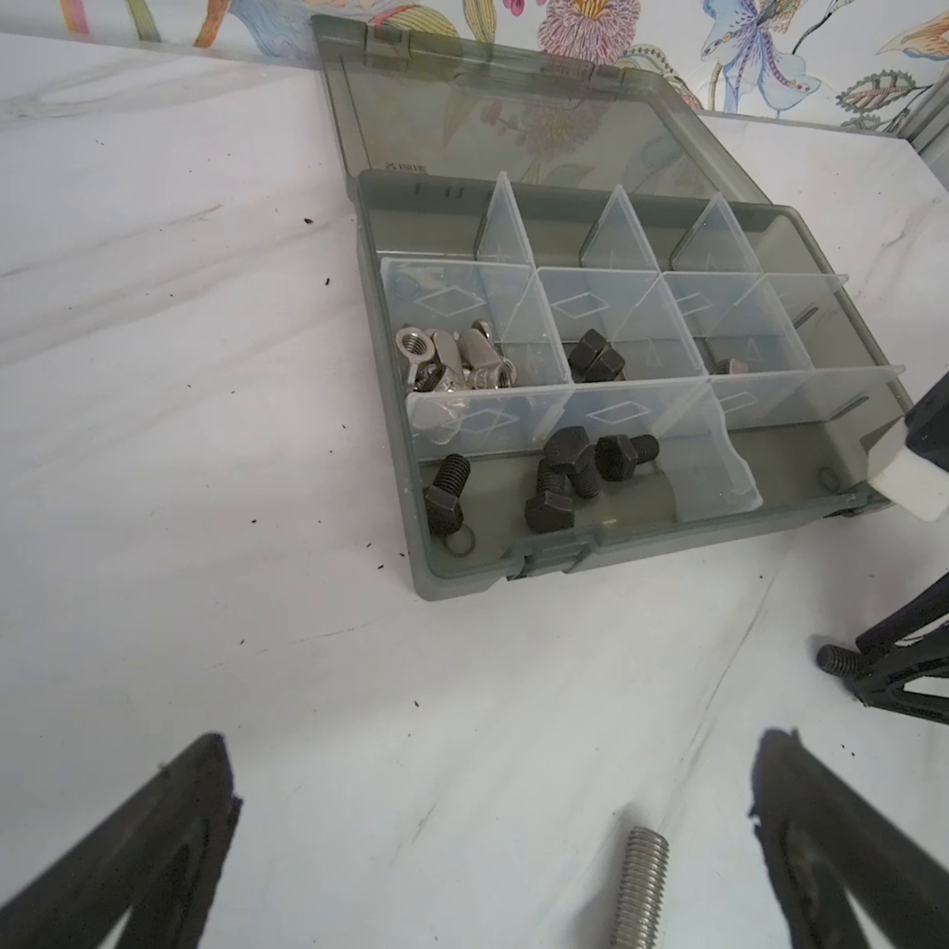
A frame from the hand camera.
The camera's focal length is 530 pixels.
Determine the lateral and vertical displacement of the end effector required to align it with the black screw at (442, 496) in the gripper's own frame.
0.8 inches left, 1.1 inches down
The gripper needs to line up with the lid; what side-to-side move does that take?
1.1 inches left
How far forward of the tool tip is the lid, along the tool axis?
15.5 inches
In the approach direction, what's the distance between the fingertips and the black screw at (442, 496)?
5.4 inches
